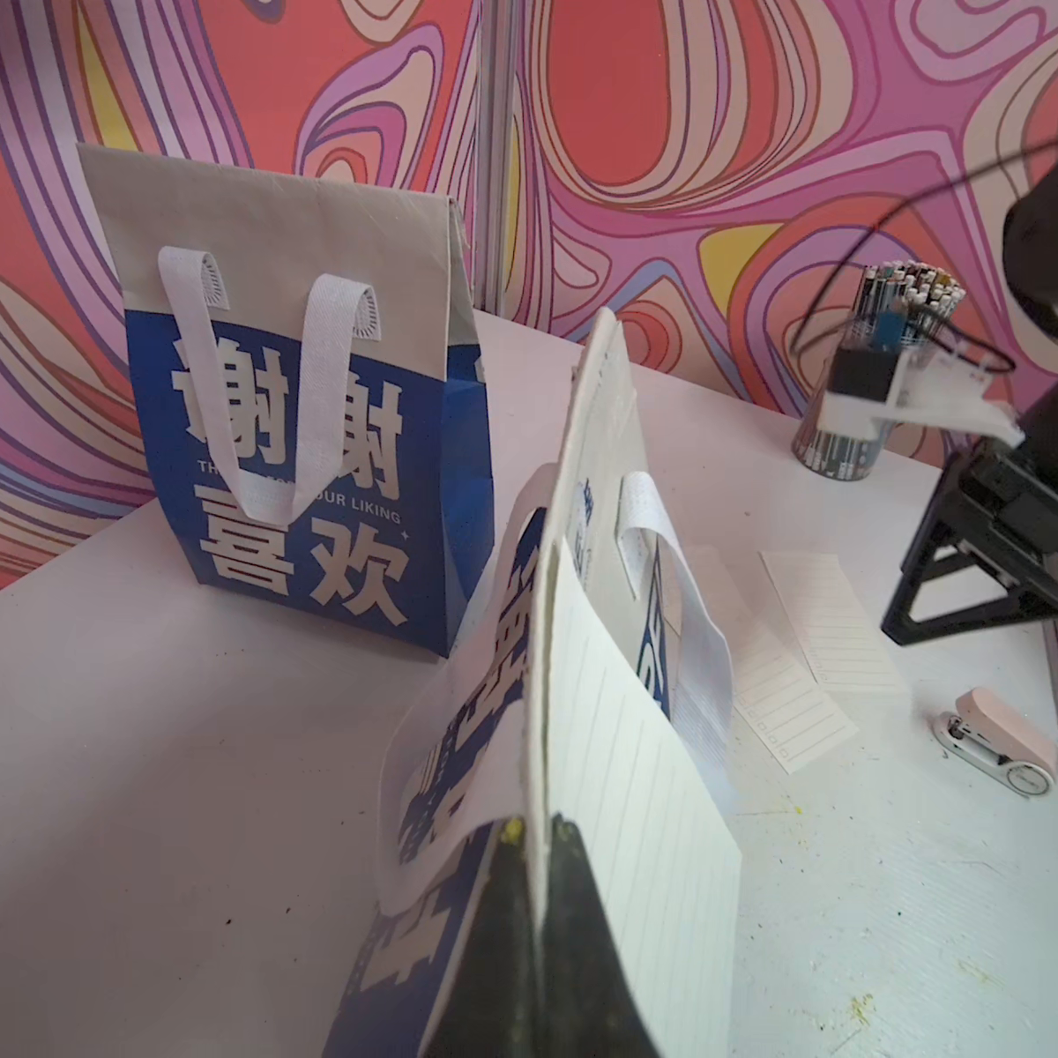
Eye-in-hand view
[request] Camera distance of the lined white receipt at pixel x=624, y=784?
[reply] 4.9 in
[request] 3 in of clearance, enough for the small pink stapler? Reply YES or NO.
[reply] YES
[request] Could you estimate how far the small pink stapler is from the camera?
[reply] 15.4 in
